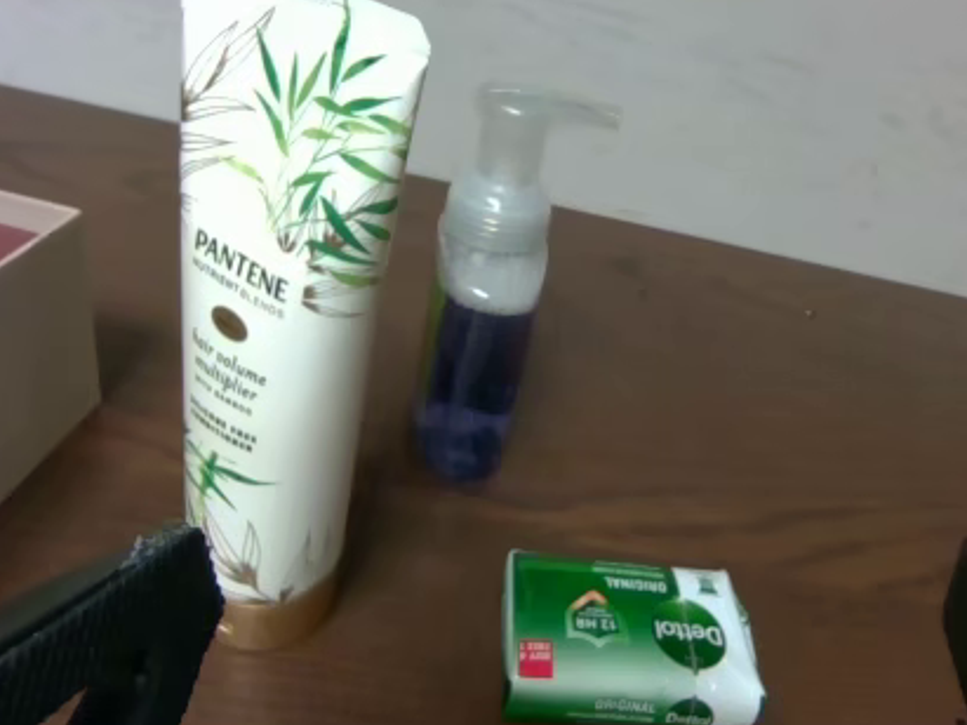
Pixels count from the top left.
fingertip offset to the tube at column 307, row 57: 2 inches to the left, 2 inches up and 4 inches forward
forward TCP travel left to the bottle at column 495, row 220: 8 inches
gripper lateral delta to the bottle at column 495, row 220: 1 inch to the left
